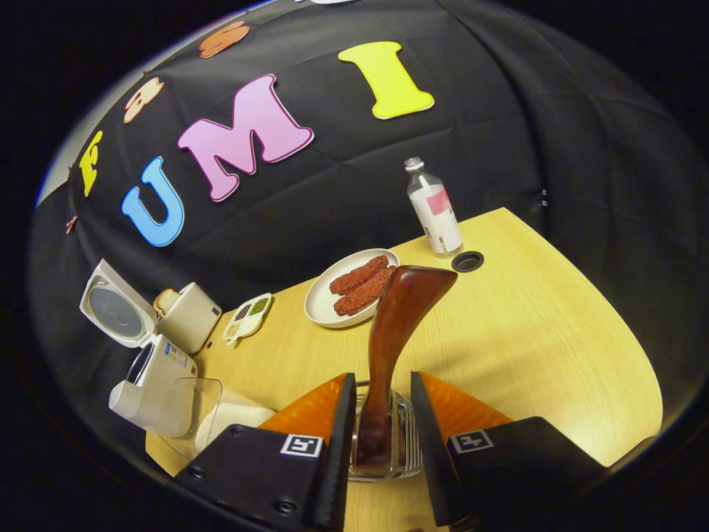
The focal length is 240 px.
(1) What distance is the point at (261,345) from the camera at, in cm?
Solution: 46.8 centimeters
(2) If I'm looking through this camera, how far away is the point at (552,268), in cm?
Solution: 24.5 centimeters
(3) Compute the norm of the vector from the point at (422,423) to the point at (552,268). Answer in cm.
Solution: 31.0 centimeters
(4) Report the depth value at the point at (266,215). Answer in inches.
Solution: 24.7 inches
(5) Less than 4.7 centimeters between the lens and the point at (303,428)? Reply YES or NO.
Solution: NO
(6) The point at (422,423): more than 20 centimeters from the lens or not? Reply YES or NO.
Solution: NO
